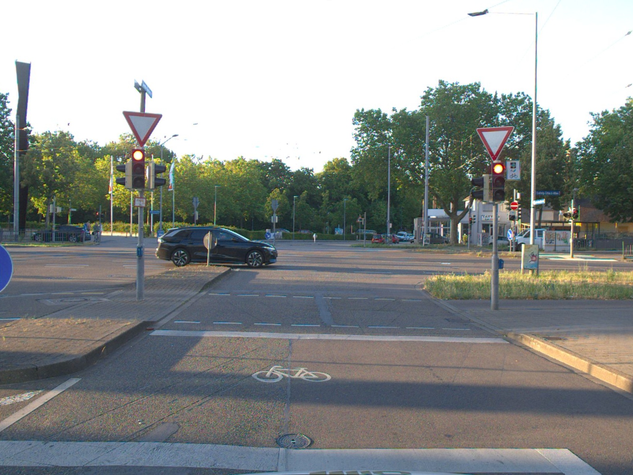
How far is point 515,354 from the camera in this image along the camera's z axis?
888cm

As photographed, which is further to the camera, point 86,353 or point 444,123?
point 444,123

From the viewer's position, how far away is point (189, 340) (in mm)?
9411

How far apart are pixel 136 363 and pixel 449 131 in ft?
195

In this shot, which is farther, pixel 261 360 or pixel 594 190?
pixel 594 190

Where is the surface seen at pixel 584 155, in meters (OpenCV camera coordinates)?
(31.99, -9.31, 75.77)

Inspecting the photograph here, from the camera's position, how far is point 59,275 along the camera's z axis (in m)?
21.2

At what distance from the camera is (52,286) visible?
1792 cm

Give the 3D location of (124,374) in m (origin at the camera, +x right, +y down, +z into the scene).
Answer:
(-2.14, 1.45, 7.14)

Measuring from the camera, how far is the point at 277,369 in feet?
24.8

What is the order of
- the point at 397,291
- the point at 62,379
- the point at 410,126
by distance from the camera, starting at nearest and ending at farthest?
the point at 62,379 < the point at 397,291 < the point at 410,126

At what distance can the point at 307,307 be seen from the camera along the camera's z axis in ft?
45.3

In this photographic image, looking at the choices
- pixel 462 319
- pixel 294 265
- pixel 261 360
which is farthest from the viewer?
pixel 294 265

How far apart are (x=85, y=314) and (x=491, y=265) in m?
21.8

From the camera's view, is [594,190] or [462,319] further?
[594,190]

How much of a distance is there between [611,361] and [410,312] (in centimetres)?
623

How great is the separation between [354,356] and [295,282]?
1114 centimetres

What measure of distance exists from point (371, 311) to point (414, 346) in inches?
166

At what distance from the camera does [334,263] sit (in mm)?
29146

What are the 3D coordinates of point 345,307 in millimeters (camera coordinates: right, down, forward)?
(629, 1464, 14035)

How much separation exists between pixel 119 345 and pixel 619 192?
61.1m

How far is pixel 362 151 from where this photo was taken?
68.5 meters

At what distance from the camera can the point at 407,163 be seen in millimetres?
63329
